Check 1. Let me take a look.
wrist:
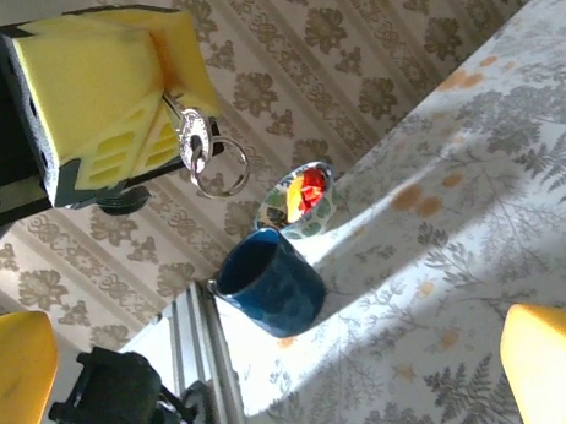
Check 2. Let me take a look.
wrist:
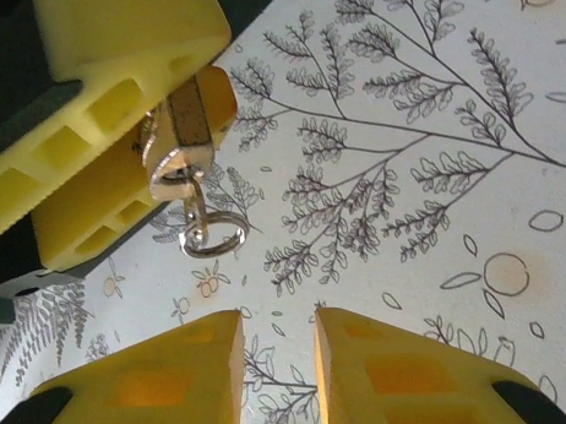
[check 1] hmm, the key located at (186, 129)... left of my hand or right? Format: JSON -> {"estimate": "left"}
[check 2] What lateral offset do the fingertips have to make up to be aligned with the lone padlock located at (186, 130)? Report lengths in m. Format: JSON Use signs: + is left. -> {"left_m": 0.02}
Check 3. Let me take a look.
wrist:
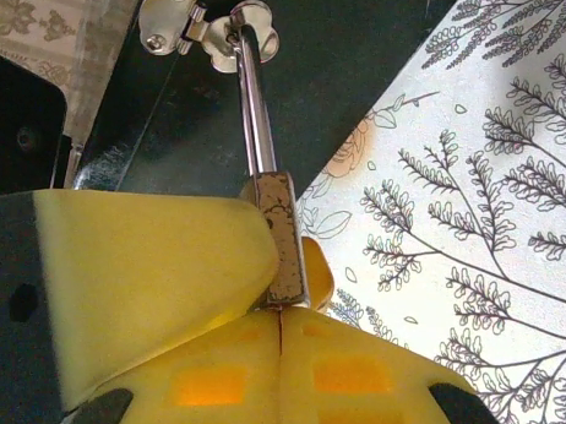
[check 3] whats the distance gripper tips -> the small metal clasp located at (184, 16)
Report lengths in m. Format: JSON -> {"estimate_m": 0.08}
